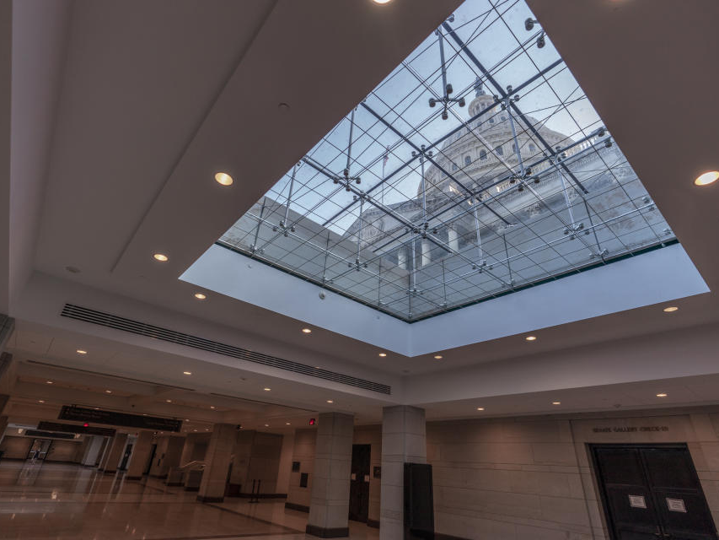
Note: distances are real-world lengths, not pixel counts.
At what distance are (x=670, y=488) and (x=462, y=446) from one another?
574cm

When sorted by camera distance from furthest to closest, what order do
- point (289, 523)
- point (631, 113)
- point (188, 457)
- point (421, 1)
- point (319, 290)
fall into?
point (188, 457) → point (289, 523) → point (319, 290) → point (631, 113) → point (421, 1)

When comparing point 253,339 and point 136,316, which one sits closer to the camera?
point 136,316

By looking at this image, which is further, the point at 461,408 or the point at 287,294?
the point at 461,408

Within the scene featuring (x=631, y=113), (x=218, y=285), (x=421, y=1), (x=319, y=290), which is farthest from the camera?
(x=319, y=290)

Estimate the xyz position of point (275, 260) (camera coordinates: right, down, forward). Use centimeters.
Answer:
(-154, -18, 716)

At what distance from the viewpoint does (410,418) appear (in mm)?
11017

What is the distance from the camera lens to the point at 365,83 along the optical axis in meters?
2.88

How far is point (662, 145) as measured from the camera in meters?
3.25

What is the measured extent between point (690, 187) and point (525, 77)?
1909mm

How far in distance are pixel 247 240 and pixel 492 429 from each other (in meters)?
10.5

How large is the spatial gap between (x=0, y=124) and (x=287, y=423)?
16778mm

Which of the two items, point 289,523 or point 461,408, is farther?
point 289,523

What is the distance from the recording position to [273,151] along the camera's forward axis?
138 inches

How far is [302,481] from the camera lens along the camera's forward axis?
17.8m

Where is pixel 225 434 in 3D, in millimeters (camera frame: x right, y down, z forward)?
(-6157, 7523, 17989)

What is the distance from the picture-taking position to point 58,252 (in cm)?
549

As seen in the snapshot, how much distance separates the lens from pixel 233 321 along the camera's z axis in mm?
7598

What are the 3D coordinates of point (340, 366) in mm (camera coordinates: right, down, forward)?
(-480, 2369, 9624)

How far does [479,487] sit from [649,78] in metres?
13.0

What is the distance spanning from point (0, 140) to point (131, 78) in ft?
3.11

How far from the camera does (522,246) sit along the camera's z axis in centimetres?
664

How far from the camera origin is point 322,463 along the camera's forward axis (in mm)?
12646
